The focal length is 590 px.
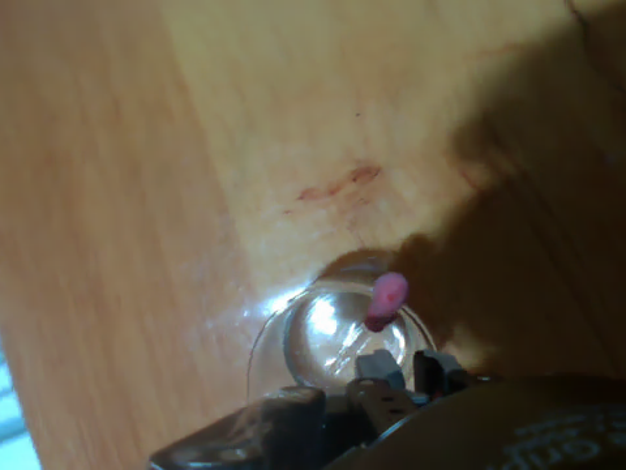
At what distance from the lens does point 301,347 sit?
343 mm

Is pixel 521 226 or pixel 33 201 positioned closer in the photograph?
pixel 521 226

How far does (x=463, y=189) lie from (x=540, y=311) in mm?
81

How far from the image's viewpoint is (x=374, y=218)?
1.131ft

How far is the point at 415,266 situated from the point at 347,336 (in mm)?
56

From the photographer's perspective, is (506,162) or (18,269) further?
(18,269)

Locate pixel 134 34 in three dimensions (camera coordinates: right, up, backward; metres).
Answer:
(-0.109, 0.122, -0.361)

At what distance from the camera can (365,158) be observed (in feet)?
1.134

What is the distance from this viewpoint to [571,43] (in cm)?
33.4

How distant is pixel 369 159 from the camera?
0.345 meters

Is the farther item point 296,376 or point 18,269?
point 18,269

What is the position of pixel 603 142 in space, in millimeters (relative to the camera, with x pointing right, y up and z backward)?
(161, 51, -332)

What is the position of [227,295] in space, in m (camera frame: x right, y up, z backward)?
(-0.051, -0.036, -0.353)

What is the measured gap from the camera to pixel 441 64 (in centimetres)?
34.2

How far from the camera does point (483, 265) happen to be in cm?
33.8

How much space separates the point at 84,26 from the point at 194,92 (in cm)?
8.2

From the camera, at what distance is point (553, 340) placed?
33.4 centimetres

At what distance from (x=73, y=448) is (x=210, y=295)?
0.127 meters

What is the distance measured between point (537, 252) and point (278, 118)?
6.61 inches

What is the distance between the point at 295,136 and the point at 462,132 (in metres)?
0.096

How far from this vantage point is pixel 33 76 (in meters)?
0.367
